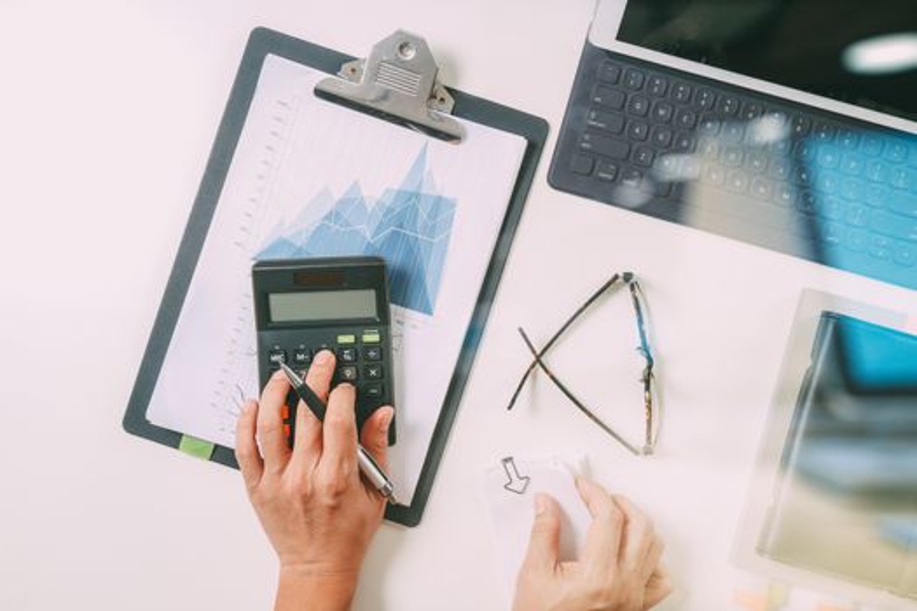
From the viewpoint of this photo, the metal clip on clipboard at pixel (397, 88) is 100.8 centimeters away.
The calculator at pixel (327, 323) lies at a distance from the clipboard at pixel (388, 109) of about 16.8 centimeters.
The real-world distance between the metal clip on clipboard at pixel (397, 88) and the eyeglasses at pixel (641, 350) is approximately 27.1 centimeters.
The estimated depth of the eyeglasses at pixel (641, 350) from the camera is 101.8 centimeters.
